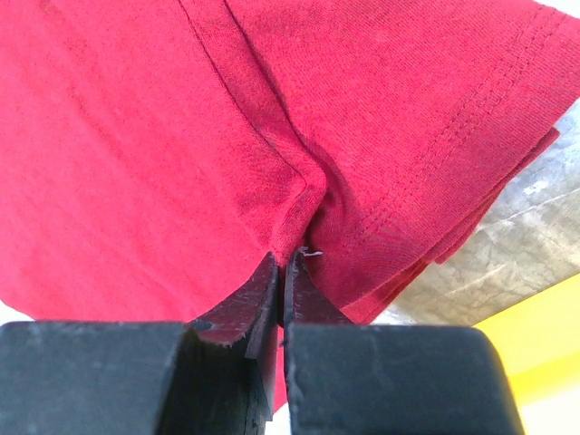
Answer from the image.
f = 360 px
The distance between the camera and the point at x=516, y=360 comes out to 13.0 cm.
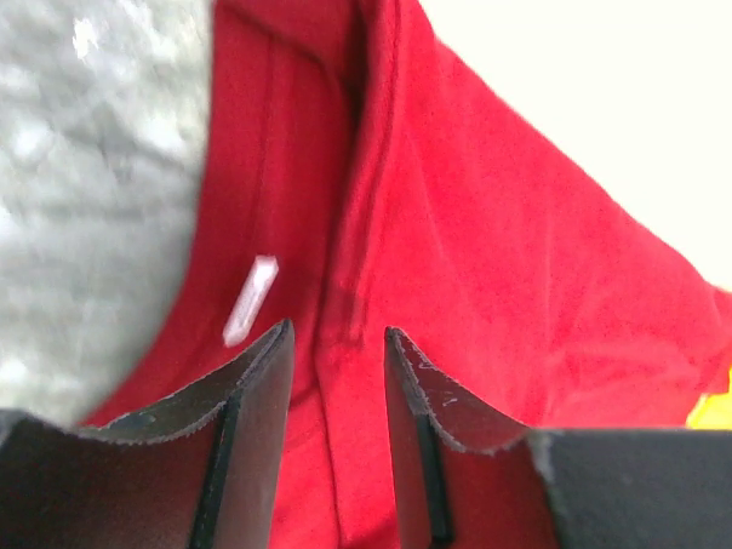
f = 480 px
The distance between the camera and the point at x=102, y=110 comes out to 11.7 cm.
